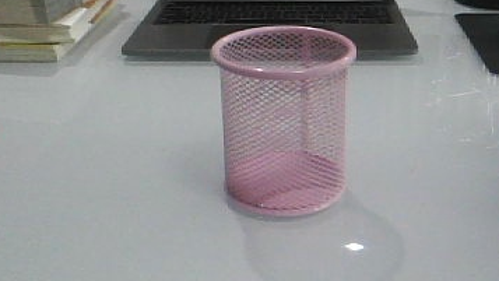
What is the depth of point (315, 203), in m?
0.432
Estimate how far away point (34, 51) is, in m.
0.694
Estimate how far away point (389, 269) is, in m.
0.387
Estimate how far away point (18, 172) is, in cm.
49.3
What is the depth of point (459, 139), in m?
0.534
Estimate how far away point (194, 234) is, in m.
0.421
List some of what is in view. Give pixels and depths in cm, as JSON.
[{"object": "pink mesh pen holder", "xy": [285, 87], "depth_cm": 39.4}, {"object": "middle cream book", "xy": [66, 30], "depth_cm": 69.7}]
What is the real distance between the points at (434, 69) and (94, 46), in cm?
36.8
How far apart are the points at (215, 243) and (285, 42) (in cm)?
14.5
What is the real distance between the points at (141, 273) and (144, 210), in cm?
6.9
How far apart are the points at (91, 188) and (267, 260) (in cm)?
14.9
